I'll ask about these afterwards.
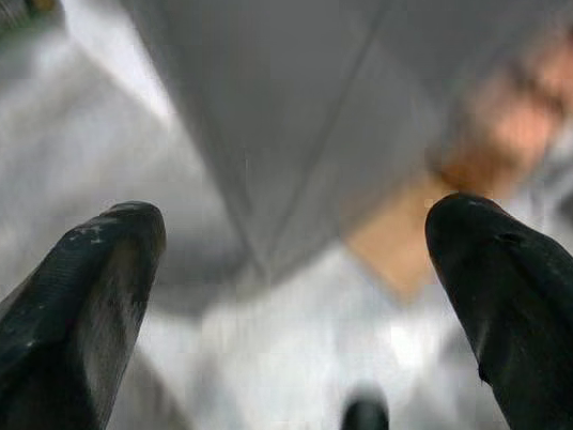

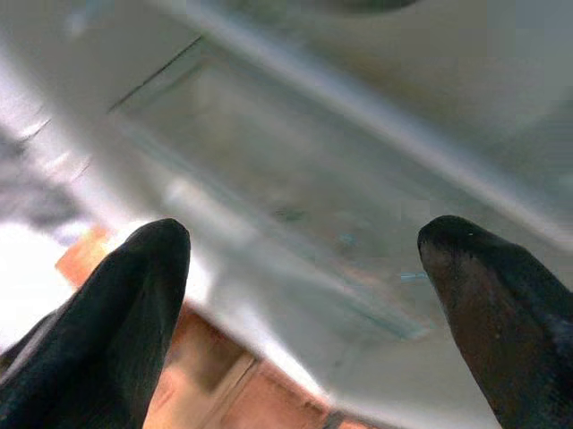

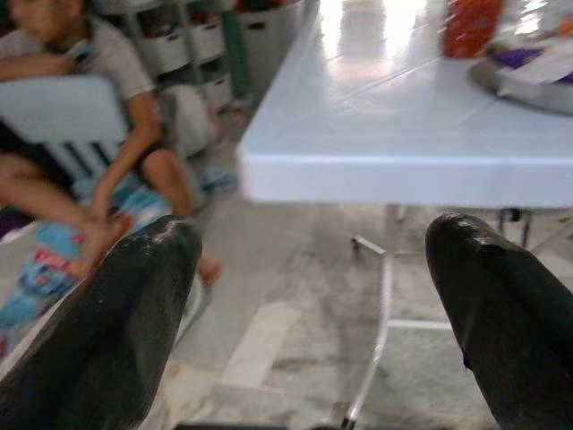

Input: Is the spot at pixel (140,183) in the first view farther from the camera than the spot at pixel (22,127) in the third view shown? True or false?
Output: false
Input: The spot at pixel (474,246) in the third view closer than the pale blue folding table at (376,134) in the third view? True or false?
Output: true
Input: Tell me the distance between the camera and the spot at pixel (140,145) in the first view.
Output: 0.834 metres
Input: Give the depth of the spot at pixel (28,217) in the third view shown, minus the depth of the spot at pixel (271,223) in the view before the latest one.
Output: 0.663 metres
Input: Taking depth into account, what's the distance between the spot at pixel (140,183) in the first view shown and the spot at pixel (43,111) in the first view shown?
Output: 0.282 metres
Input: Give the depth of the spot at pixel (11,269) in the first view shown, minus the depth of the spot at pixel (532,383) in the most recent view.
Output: 0.731 metres
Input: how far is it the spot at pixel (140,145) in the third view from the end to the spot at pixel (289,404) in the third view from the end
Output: 0.538 metres
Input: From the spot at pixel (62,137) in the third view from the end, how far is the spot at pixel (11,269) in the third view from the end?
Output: 0.273 metres
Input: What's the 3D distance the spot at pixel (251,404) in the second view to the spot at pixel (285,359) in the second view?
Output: 0.097 metres
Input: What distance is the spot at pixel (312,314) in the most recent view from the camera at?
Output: 1.004 metres
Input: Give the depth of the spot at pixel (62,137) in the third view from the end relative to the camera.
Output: 0.853 metres
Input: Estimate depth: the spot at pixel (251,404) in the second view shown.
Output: 0.518 metres
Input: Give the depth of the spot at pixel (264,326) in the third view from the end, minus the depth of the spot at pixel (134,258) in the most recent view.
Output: 0.637 metres
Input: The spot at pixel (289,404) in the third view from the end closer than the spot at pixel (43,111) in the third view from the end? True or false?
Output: true
